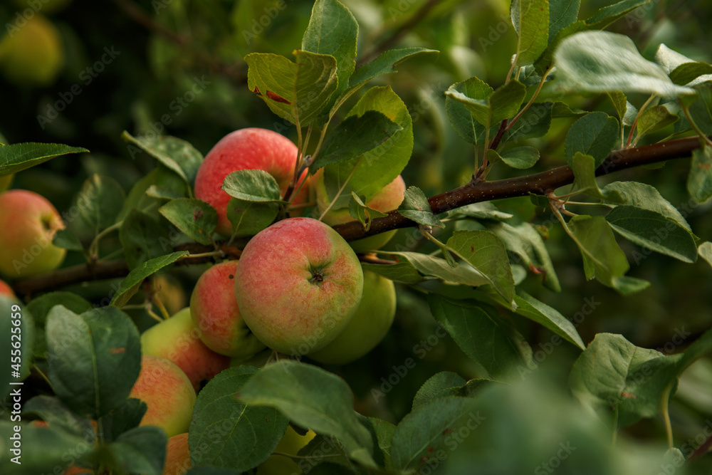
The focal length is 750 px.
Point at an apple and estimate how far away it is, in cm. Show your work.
Pixel: (297, 285)
Endpoints: (289, 354), (307, 218)
Size in pixels = √((307 − 289)² + (354 − 218)²) = 137 px
Physical size ≈ 7.3 cm
Depth = focal length × physical size / size in pixels = 750 × 7.3 / 137 = 40.0 cm
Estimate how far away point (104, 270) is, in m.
0.52
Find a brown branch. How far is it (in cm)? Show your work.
Pixel: (391, 221)
Endpoints: (18, 290), (695, 146)
Size in pixels = √((695 − 18)² + (290 − 146)²) = 692 px
Physical size ≈ 38.0 cm
Depth = focal length × physical size / size in pixels = 750 × 38.0 / 692 = 41.2 cm
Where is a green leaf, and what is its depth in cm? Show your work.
Pixel: (609, 65)
Endpoints: (555, 53), (693, 90)
Size in pixels = √((693 − 555)² + (90 − 53)²) = 143 px
Physical size ≈ 6.0 cm
Depth = focal length × physical size / size in pixels = 750 × 6.0 / 143 = 31.5 cm
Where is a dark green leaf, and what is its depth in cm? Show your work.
Pixel: (312, 403)
Endpoints: (259, 372), (372, 441)
Size in pixels = √((372 − 259)² + (441 − 372)²) = 132 px
Physical size ≈ 5.5 cm
Depth = focal length × physical size / size in pixels = 750 × 5.5 / 132 = 31.2 cm
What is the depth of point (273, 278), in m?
0.39
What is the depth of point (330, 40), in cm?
41.7
